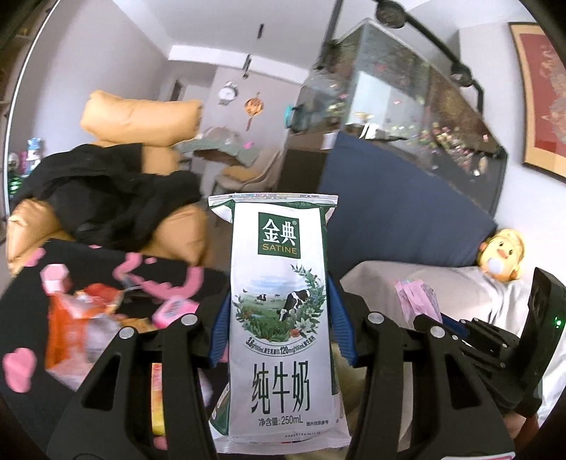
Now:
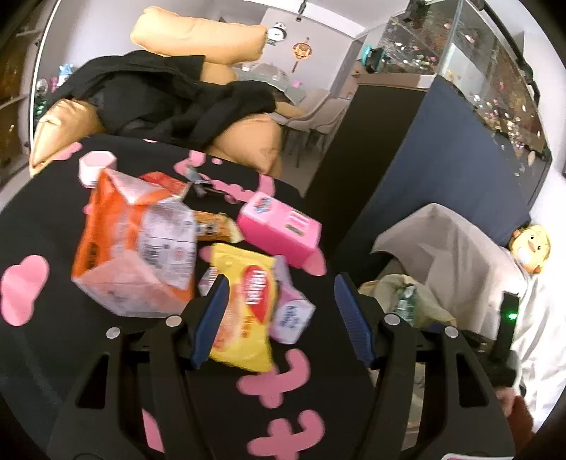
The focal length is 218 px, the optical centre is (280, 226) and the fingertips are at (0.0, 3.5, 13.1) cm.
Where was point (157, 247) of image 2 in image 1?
[97, 350]
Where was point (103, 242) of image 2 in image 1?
[62, 344]
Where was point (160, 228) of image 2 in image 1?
[98, 336]
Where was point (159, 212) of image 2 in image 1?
[96, 324]
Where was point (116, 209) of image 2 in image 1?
[67, 321]
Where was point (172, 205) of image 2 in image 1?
[104, 318]
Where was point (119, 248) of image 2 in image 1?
[73, 350]
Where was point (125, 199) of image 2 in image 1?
[71, 315]
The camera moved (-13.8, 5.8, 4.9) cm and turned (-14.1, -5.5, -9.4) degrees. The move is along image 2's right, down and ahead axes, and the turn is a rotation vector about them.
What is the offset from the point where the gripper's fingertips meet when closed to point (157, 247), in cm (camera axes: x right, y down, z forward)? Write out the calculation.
Match in image 1: (97, 350)
Lens distortion: too large to triangulate
Depth: about 18.9 cm
Right of the camera: about -12.2 cm
Down from the camera: about 2.1 cm
From the fingertips = (right, down, depth) - fingertips = (-12.2, 2.1, 18.9) - (0.0, 3.5, 13.1) = (-12.2, -1.4, 5.8) cm
Between the fingers? no
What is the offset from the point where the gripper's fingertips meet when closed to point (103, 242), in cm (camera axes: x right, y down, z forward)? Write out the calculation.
Match in image 1: (62, 344)
Lens distortion: too large to triangulate
Depth: about 15.4 cm
Right of the camera: about -16.7 cm
Down from the camera: about 1.5 cm
From the fingertips = (right, down, depth) - fingertips = (-16.7, 1.5, 15.4) - (0.0, 3.5, 13.1) = (-16.7, -2.0, 2.3) cm
Between the fingers? no
